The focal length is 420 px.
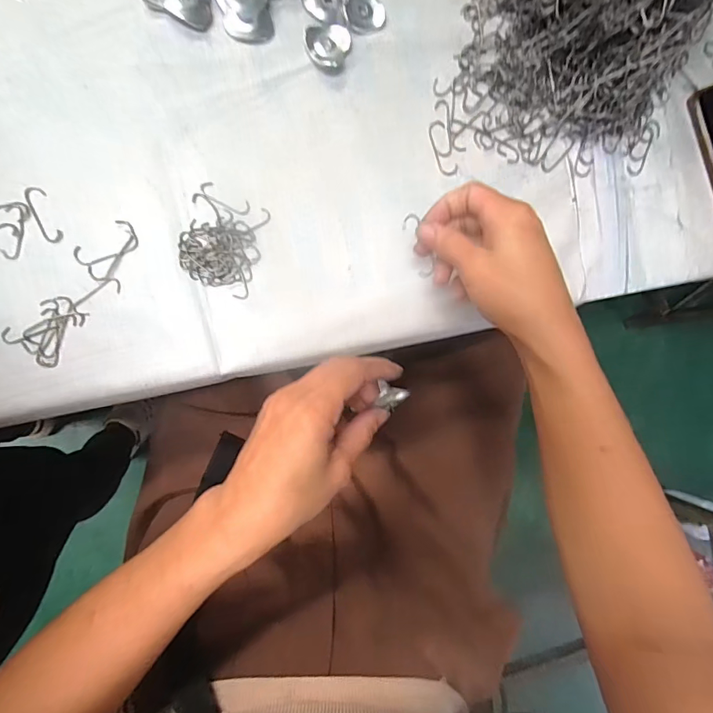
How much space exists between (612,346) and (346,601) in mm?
1263

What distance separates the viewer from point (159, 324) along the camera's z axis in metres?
0.317

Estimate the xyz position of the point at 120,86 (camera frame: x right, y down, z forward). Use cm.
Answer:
(-17.4, -20.0, 30.7)

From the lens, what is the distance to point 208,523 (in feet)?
0.744

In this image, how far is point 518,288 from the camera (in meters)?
0.242

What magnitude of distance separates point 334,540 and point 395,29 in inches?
17.12

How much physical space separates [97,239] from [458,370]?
37.7cm

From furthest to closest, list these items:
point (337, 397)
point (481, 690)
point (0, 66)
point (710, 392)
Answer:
point (710, 392), point (481, 690), point (0, 66), point (337, 397)

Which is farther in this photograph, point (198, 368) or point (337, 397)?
point (198, 368)

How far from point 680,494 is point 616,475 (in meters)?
1.275

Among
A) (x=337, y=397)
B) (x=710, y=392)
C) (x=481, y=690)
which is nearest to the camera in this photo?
(x=337, y=397)

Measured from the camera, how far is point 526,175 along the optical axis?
1.184ft

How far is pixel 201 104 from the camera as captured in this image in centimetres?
31.6

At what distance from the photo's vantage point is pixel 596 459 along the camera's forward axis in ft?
0.810

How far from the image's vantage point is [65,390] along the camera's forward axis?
1.001 feet

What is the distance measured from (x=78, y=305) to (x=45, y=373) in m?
0.054

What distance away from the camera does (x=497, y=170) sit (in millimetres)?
357

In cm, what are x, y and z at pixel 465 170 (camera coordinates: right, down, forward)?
(9.3, -15.8, 35.2)

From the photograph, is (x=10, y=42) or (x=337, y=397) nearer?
(x=337, y=397)

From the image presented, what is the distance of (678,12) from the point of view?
0.301 metres

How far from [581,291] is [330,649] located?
0.352 m

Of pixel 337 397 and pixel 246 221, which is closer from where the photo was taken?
pixel 337 397

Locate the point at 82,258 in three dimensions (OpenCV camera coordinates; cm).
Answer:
(-20.1, -7.2, 30.5)
